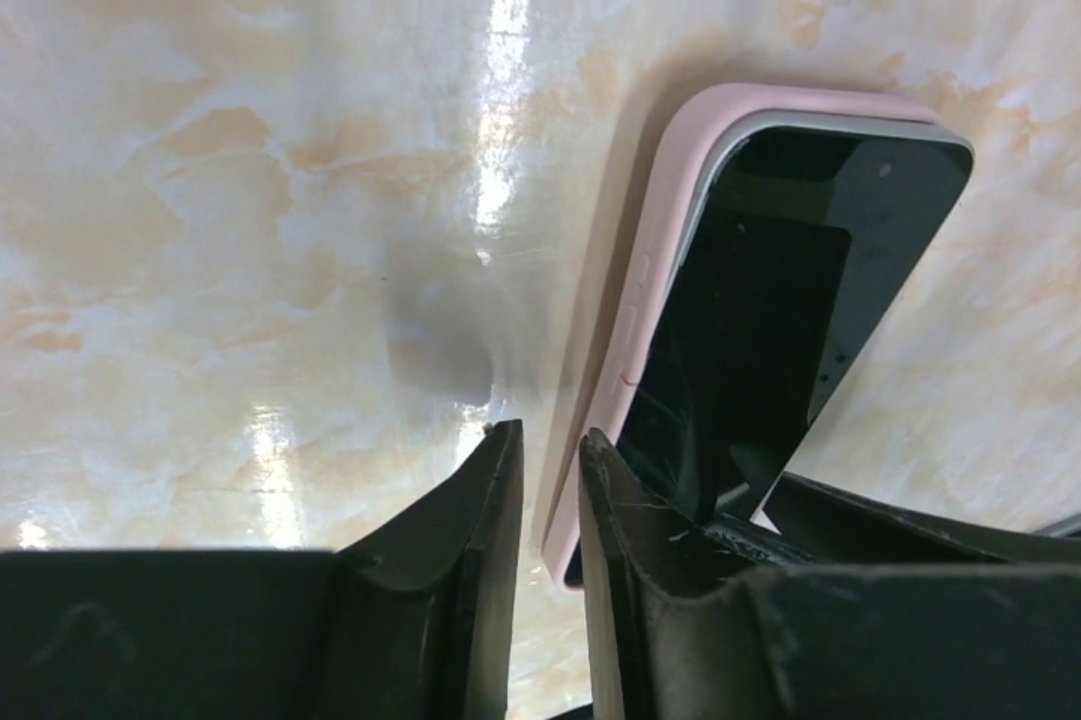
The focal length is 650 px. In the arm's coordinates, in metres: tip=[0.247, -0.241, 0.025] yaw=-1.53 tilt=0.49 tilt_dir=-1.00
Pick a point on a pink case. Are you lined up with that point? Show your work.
Pink case: at (650, 321)
Spot straight below the gripper: (521, 408)
Error right in the image ≈ 0.024 m
Error up in the image ≈ 0.028 m
Image right, in the arm's axes = (cos(yaw), sin(yaw)) = (cos(-1.53), sin(-1.53)) = (0.041, -0.999)
Image up, in the arm's axes = (-sin(yaw), cos(yaw)) = (0.999, 0.041)
Move = error right · image right + error up · image up = 0.024 · (0.041, -0.999) + 0.028 · (0.999, 0.041) = (0.029, -0.023) m
Target = tip + move = (0.247, -0.241) + (0.029, -0.023) = (0.276, -0.264) m
Length of the move = √(0.029² + (-0.023)²) = 0.037 m
Lined up (within 0.02 m)? 0.037 ≥ 0.02, so no
